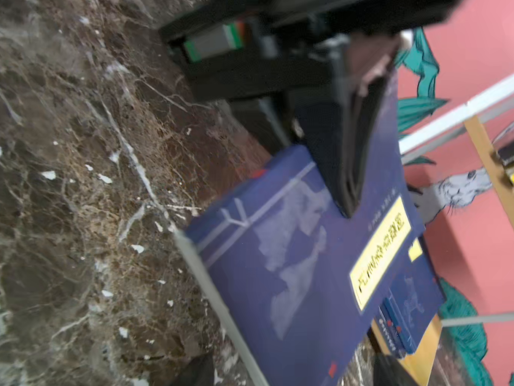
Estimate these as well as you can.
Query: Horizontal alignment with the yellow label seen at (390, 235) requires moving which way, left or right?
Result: right
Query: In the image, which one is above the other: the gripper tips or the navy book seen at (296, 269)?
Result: the navy book seen at (296, 269)
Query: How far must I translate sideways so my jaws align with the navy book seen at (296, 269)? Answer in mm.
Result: 4 mm right
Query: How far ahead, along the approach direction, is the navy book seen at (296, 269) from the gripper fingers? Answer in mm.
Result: 25 mm
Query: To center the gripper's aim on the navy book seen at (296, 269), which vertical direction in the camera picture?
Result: up
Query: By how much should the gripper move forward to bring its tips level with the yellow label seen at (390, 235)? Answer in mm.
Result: 99 mm
